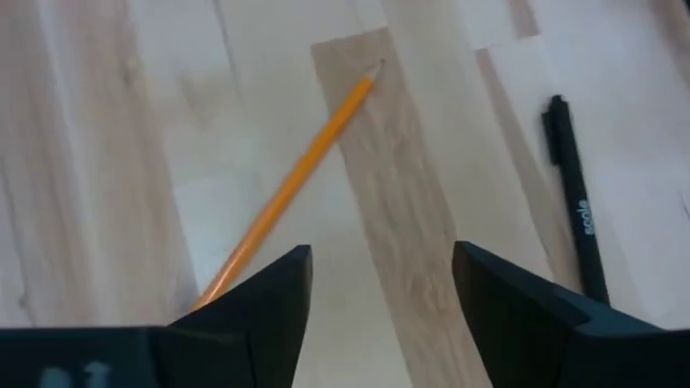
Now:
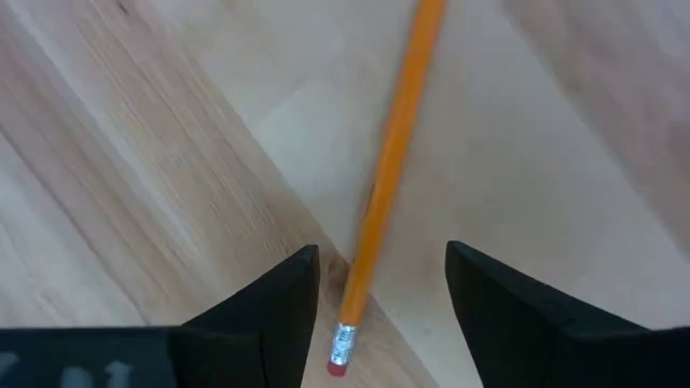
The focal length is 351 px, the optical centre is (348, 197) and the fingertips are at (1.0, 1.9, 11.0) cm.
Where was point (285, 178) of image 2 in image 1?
[183, 229]
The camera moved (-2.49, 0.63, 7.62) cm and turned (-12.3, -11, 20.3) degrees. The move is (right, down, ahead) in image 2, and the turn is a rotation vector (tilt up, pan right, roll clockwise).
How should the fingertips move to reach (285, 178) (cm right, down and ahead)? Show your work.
Same point in image 1: (183, 229)
Lens distortion: small
Corrected for the turn = (183, 229) rotated by (12.3, 11, -20.3) degrees = (266, 195)
Parallax in x = 266 - 285 = -19 px
Pixels from centre = 266 - 348 = -82 px
Depth = (focal length * move right - pixels from centre * move ahead) / parallax = (351 * (-2.49) - (-82) * 7.62) / (-19) = (-873.99 - (-624.84)) / (-19) = -249.15 / (-19) = 13.1 cm
Right of the camera = (x - centre x) * depth / focal length = (285 - 348) * 13.1 / 351 = -2.4 cm
Down from the camera = (y - centre y) * depth / focal length = (178 - 197) * 13.1 / 351 = -0.7 cm
From the fingertips = (right, down, depth) - fingertips = (-2.4, -0.7, 13.1) - (1.0, 1.9, 11.0) = (-3.4, -2.6, 2.1) cm
Would the fingertips close on that exact spot? no
